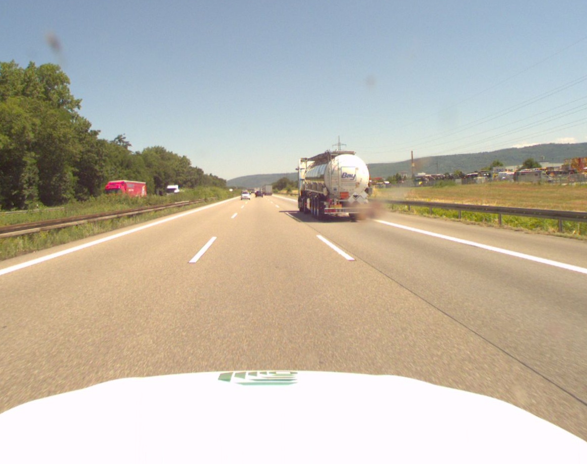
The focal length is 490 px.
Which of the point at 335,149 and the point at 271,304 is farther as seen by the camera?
the point at 335,149

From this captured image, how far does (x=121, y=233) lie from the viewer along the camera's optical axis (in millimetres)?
18284

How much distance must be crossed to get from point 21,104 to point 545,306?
74690mm

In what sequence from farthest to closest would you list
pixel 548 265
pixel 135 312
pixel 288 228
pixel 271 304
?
pixel 288 228, pixel 548 265, pixel 271 304, pixel 135 312

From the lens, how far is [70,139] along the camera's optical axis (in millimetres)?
69557

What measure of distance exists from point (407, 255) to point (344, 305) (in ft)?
17.4

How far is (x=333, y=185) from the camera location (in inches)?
884

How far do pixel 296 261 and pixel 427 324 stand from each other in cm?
518

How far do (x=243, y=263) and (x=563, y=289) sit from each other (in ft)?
18.9

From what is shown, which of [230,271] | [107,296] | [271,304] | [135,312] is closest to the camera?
[135,312]

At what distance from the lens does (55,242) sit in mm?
14367

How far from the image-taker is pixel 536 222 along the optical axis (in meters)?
21.5

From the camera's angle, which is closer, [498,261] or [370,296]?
[370,296]

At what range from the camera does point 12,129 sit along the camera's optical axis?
54.1 m

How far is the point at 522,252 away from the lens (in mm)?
12082

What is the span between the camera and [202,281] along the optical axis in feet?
26.9

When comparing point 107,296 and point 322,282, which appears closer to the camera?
point 107,296

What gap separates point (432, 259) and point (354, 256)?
165 centimetres

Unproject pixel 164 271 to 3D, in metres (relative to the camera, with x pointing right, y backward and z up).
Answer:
(-2.57, -9.44, -0.75)

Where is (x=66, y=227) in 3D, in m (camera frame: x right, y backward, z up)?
(-8.06, -16.63, 0.15)

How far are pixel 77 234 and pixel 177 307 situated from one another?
11.2 metres

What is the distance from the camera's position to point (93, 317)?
19.4 feet

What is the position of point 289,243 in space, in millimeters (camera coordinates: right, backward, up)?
(-184, -14231, -299)
